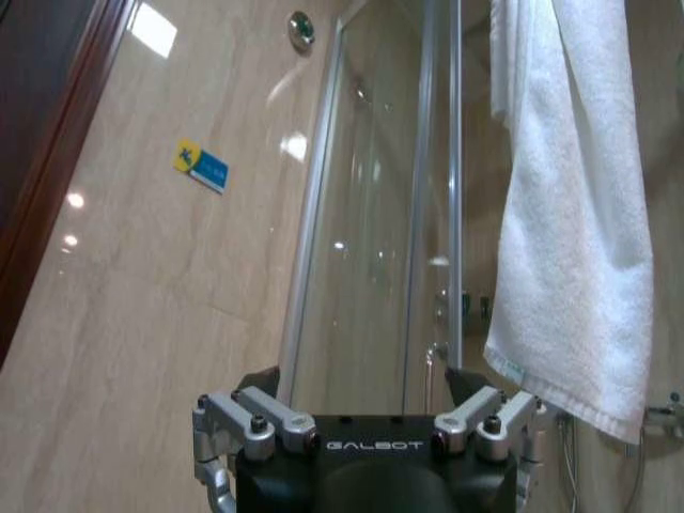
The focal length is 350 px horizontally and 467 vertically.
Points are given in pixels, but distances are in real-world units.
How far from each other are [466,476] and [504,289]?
406mm

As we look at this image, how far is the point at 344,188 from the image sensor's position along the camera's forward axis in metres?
1.02

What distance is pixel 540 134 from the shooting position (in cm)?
51.2

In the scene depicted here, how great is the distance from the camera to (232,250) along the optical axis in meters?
0.86

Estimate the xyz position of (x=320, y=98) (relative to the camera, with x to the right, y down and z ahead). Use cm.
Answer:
(-8.1, -39.2, 110.9)

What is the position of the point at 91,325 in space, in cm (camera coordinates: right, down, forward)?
(-47.8, 8.8, 65.2)

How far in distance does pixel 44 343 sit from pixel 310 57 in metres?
0.89

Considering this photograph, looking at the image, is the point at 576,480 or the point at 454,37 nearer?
the point at 454,37

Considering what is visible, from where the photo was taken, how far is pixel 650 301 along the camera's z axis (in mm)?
427

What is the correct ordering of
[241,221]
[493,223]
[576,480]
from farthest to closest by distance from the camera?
[493,223], [576,480], [241,221]

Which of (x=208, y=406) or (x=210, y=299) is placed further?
(x=210, y=299)

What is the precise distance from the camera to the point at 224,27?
924 millimetres

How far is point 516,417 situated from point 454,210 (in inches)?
22.09

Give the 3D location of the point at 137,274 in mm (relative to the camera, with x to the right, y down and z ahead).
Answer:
(-427, 17, 713)

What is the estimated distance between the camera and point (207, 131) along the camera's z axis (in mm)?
853

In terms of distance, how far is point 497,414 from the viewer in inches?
5.56

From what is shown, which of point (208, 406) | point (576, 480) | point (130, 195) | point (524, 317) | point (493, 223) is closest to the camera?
point (208, 406)

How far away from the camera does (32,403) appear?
23.08 inches

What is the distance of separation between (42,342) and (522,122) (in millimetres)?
848

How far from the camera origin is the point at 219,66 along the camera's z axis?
0.90 metres

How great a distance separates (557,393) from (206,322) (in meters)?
0.68

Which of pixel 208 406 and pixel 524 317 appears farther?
pixel 524 317

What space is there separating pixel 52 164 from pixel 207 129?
314 millimetres
